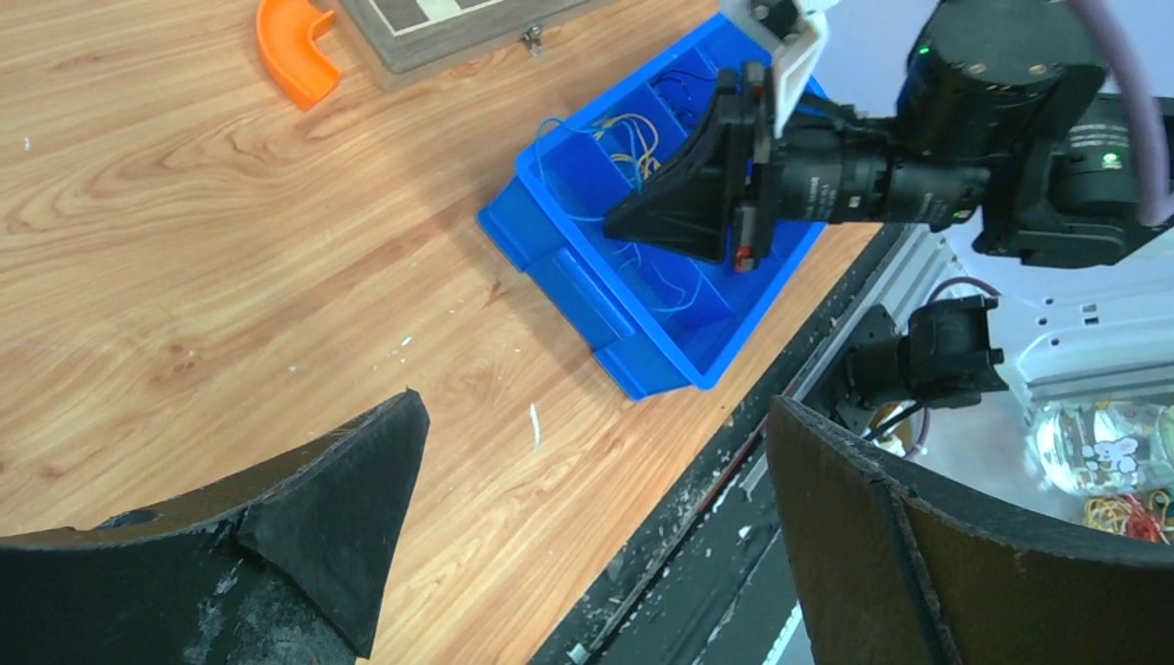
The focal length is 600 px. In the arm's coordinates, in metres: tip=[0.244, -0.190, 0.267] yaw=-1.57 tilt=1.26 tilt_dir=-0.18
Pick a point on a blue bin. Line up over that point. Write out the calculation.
Blue bin: pixel (662, 338)
Spot straight below the gripper: (387, 484)
Gap right in the picture ~ 0.150 m
Gap up in the picture ~ 0.096 m
Picture right, in the arm's axes = (cos(yaw), sin(yaw)) = (cos(-1.57), sin(-1.57)) = (0.001, -1.000)
Picture up, in the arm's axes = (-sin(yaw), cos(yaw)) = (1.000, 0.001)
Move = gap right * picture right + gap up * picture up = 0.150 * (0.001, -1.000) + 0.096 * (1.000, 0.001) = (0.096, -0.150) m
Goal = tip + move = (0.244, -0.190) + (0.096, -0.150) = (0.340, -0.340) m
Distance to move = sqrt(0.096**2 + (-0.150)**2) = 0.178 m
Lined up already (within 0.02 m)? 0.178 >= 0.02, so no
